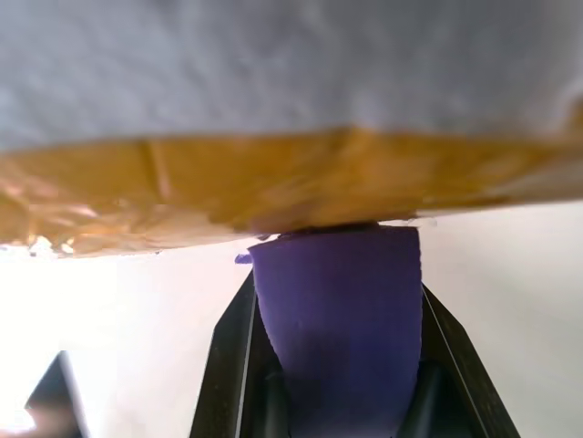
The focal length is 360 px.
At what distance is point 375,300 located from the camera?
0.203ft

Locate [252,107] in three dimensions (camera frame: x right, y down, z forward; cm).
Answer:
(-0.5, -1.5, 4.6)

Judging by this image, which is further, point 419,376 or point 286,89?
point 419,376

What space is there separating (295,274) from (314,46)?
3.6 cm

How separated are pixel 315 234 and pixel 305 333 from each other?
17mm

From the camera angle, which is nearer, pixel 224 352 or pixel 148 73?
pixel 148 73

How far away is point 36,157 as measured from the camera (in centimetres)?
5.1

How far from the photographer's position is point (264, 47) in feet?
0.137

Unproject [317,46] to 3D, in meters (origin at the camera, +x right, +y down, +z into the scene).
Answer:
(0.003, -0.020, 0.042)

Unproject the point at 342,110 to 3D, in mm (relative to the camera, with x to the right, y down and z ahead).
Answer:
(7, -14, 47)

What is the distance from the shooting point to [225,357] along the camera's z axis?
6.3 centimetres

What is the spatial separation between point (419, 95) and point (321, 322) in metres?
0.039

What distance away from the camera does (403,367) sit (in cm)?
6.3

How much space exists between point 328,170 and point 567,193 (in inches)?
1.76

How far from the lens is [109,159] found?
0.051 metres

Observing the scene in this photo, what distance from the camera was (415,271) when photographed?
64mm

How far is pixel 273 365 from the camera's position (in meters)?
0.064

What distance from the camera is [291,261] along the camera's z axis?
0.062m

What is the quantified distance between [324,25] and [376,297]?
4.3 cm
